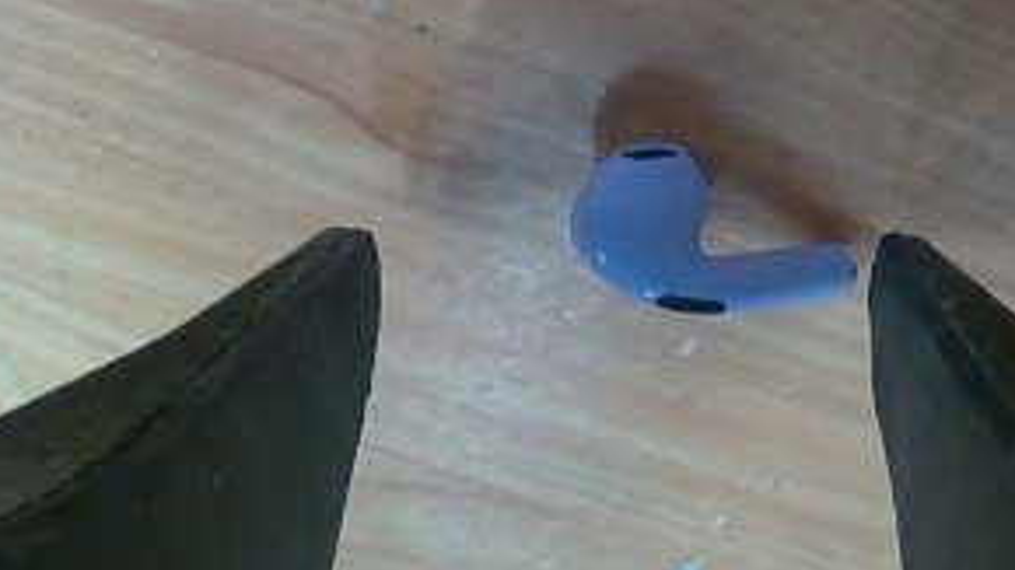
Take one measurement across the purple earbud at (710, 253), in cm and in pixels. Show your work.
Actual span ≈ 2.7 cm
Edge pixels: (588, 180), (792, 303)
Span in pixels = √((792 − 588)² + (303 − 180)²) = 238 px
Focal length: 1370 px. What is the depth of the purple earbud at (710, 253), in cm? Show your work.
Depth = focal length × actual span ÷ span in pixels = 1370 × 2.7 ÷ 238 = 15.5 cm
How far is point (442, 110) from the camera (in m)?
0.152
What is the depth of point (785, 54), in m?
0.142
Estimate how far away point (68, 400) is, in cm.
9.7
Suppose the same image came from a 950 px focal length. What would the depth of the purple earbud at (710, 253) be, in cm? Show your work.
Depth = focal length × actual span ÷ span in pixels = 950 × 2.7 ÷ 238 = 10.8 cm
